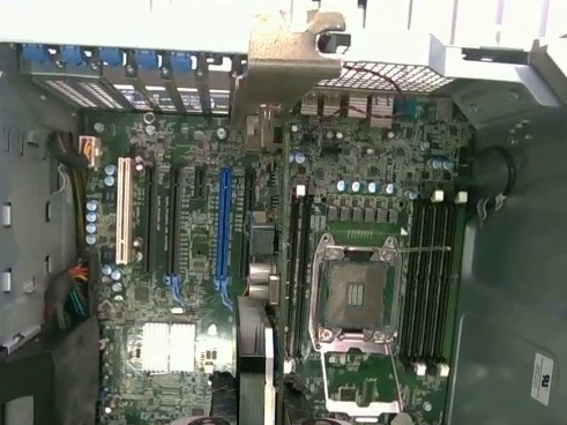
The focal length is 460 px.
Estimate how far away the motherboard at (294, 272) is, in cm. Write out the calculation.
True size ≈ 30.9 cm
Endpoints: (97, 281), (459, 266)
Apparent size = sqrt((459 - 97)^2 + (281 - 266)^2) = 362 px
Depth = focal length * true size / apparent size = 460 * 30.9 / 362 = 39.3 cm
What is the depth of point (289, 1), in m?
0.386
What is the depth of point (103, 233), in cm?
37.7
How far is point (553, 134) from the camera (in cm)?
27.9
